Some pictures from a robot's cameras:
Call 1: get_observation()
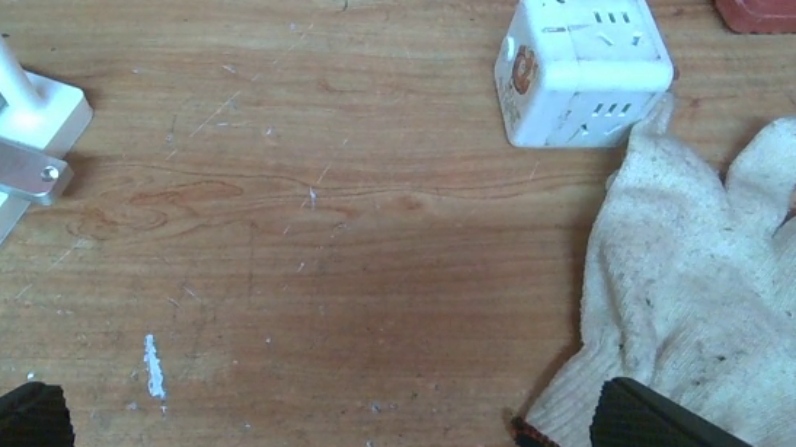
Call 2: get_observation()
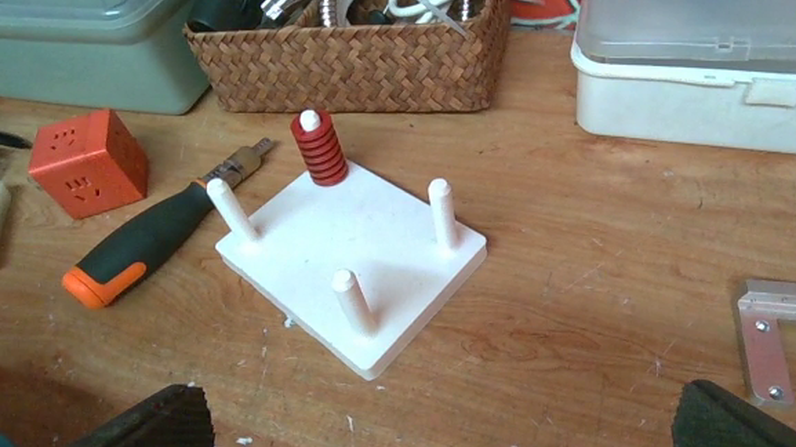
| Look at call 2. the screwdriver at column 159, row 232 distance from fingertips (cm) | 35 |
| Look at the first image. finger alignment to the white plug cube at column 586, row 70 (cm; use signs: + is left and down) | (-11, -2) |
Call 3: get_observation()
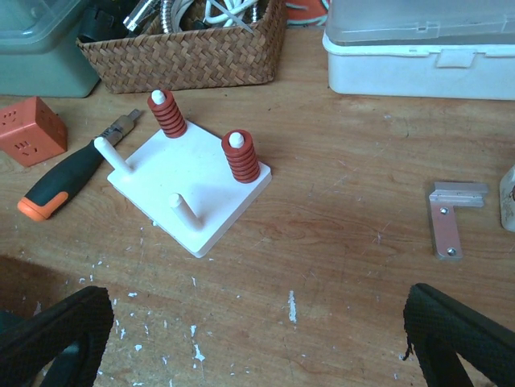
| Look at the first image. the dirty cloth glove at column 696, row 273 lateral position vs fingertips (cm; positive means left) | -16 |
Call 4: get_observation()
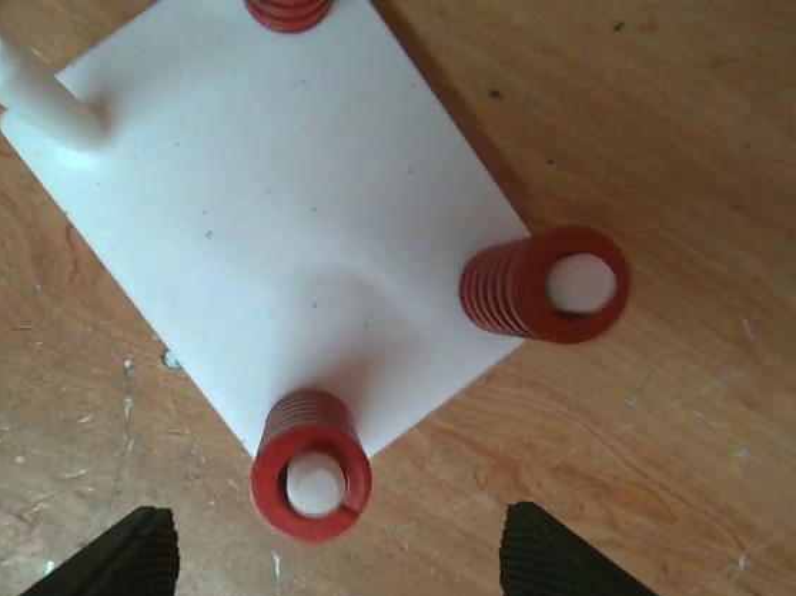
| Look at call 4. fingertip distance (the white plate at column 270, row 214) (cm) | 11 |
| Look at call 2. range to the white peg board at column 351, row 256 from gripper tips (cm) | 28 |
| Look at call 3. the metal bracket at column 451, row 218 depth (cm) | 28 |
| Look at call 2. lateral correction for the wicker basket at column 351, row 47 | left |
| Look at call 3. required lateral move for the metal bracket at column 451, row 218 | right |
